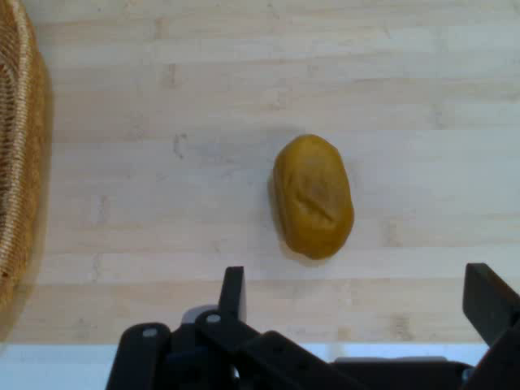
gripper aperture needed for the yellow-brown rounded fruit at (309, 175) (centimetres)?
around 5.3 centimetres

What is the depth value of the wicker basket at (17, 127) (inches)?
around 14.7 inches

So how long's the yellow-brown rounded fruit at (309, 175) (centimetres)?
around 9.1 centimetres

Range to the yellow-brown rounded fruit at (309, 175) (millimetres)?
around 347 millimetres

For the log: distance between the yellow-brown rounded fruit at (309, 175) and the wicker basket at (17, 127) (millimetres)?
around 222 millimetres

